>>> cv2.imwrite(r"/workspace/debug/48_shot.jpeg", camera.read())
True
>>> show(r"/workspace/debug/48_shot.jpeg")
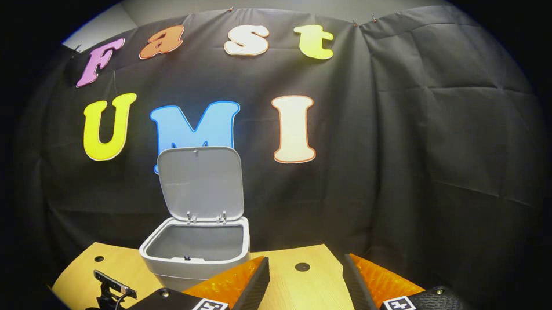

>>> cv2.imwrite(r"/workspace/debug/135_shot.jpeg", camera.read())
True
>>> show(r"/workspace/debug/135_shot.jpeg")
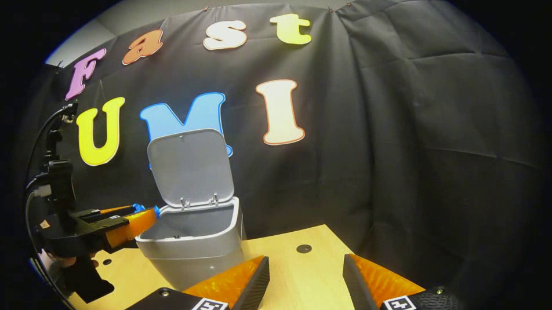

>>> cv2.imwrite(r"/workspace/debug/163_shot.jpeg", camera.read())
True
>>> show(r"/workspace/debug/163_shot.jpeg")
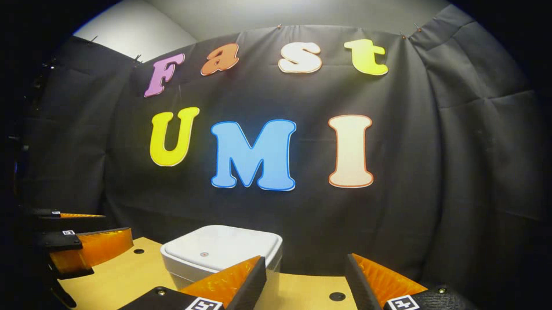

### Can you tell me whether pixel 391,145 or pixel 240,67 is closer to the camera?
pixel 391,145

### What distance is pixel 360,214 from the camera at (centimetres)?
about 59.6 centimetres

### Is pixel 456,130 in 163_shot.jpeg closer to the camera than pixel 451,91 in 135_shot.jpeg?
no

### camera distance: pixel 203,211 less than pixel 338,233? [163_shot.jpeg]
no

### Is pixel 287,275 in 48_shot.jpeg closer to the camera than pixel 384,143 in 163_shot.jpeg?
yes

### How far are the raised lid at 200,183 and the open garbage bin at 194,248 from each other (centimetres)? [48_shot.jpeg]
about 20.8 centimetres

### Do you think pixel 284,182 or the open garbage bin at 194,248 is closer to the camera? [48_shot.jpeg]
the open garbage bin at 194,248

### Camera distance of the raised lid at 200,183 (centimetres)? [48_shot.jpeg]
about 40.9 centimetres

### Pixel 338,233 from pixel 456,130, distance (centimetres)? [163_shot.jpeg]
about 66.1 centimetres

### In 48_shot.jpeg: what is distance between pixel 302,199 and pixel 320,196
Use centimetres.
about 8.2 centimetres

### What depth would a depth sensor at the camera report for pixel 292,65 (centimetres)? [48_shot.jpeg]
about 72.0 centimetres

